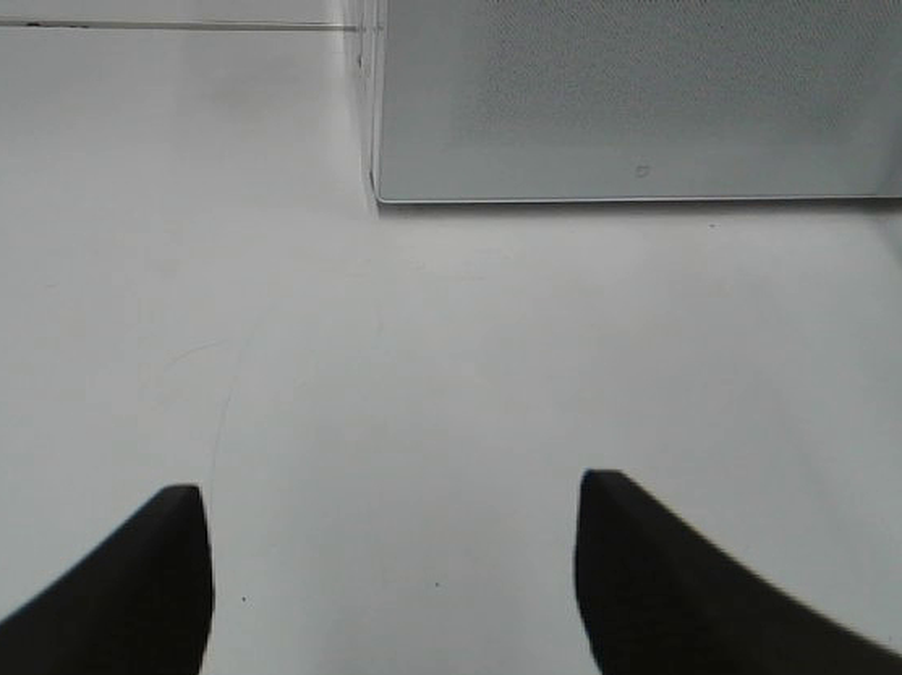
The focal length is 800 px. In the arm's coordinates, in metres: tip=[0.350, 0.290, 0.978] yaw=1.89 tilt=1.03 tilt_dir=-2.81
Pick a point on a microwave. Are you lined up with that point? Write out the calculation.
Microwave: pixel (499, 101)
Going straight down, the gripper lands: below the picture
Error right in the picture ~ 0.062 m
Error up in the picture ~ 0.351 m
Picture right, in the arm's axes = (cos(yaw), sin(yaw)) = (cos(1.89), sin(1.89)) = (-0.314, 0.949)
Picture up, in the arm's axes = (-sin(yaw), cos(yaw)) = (-0.949, -0.314)
Move = error right * picture right + error up * picture up = 0.062 * (-0.314, 0.949) + 0.351 * (-0.949, -0.314) = (-0.353, -0.051) m
Goal = tip + move = (0.350, 0.290) + (-0.353, -0.051) = (-0.003, 0.239) m
Distance to move = sqrt((-0.353)**2 + (-0.051)**2) = 0.357 m
Lined up (within 0.02 m)? 0.357 >= 0.02, so no
